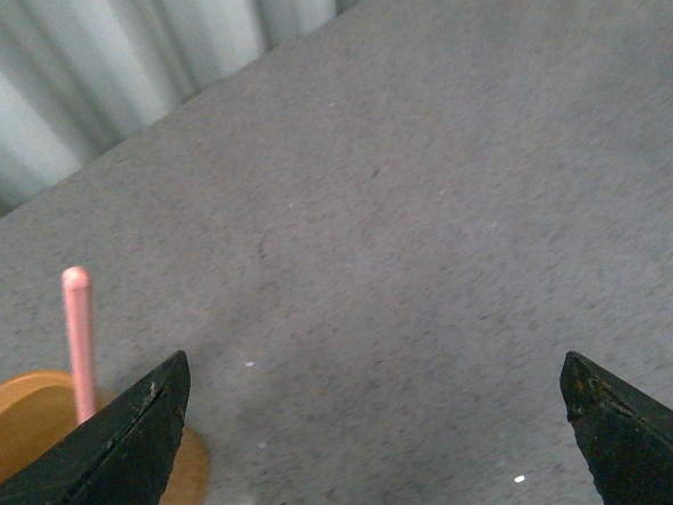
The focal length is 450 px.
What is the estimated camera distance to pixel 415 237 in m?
0.381

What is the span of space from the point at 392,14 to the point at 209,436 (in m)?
0.504

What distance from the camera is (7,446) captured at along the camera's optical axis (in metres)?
0.220

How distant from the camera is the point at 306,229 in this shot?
395mm

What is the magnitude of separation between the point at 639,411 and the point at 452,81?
1.494 feet

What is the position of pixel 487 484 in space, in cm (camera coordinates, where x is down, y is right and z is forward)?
(14.7, 9.6, 28.2)

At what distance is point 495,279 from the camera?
1.165ft

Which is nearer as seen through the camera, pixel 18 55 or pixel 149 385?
pixel 149 385

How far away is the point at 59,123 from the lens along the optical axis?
43.9 cm

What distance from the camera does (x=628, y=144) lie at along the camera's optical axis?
41.4 centimetres

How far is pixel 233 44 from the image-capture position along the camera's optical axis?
0.520 metres

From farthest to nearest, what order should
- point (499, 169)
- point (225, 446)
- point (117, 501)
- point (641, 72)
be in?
point (641, 72) → point (499, 169) → point (225, 446) → point (117, 501)

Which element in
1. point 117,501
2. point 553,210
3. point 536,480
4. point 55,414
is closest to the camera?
point 117,501

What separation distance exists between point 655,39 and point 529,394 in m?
0.422

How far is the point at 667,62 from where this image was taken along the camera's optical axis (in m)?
0.464

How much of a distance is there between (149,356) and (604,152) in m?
0.429

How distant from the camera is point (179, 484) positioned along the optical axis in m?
0.258

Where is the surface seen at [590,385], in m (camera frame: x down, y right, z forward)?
(0.027, 0.051, 0.090)

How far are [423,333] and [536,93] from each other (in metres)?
0.285

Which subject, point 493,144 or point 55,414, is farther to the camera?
point 493,144

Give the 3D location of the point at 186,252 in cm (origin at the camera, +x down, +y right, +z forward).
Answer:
(0.0, -13.2, 39.5)

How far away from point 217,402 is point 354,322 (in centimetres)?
11.7

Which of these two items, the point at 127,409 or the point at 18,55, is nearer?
the point at 127,409
